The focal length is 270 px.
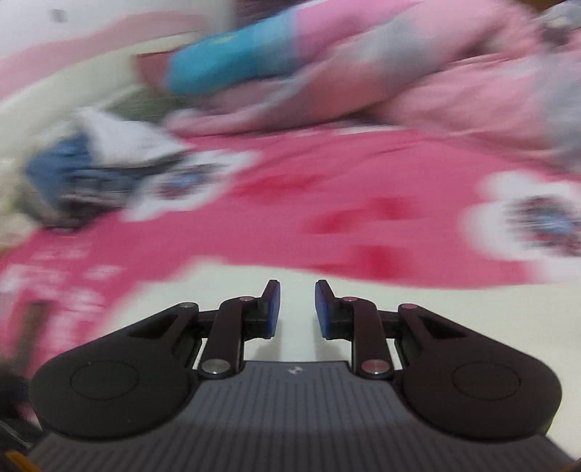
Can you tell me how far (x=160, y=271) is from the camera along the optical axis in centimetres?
28.3

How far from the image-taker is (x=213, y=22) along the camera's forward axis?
3.940 ft

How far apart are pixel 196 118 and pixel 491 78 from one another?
28.58 inches

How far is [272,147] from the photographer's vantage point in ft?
1.666

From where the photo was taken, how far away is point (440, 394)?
0.043 m

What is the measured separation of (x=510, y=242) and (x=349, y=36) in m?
0.507

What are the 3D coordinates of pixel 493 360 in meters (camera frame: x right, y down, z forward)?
(0.050, 0.034, 0.048)

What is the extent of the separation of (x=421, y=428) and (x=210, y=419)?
0.039m

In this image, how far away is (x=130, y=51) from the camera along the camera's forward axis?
2.677 feet

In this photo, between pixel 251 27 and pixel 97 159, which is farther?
pixel 251 27

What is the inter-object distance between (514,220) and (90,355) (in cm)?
37.5

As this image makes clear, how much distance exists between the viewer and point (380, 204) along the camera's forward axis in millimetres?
321

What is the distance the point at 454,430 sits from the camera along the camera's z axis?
0.032 metres

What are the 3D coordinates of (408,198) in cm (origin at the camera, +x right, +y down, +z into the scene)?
(14.2, -3.4, 32.1)

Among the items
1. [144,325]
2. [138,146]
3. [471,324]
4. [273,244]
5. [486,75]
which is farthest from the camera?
[138,146]

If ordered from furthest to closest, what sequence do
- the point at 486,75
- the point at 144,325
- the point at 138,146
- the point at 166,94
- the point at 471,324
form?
1. the point at 166,94
2. the point at 138,146
3. the point at 486,75
4. the point at 471,324
5. the point at 144,325

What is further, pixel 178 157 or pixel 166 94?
pixel 166 94

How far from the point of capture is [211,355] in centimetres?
6.1

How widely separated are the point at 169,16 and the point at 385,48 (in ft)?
3.925

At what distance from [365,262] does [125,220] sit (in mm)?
397

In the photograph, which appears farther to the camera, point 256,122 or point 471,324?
point 256,122

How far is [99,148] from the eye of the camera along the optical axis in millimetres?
420

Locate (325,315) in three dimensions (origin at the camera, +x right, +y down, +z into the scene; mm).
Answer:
(11, 34, 98)
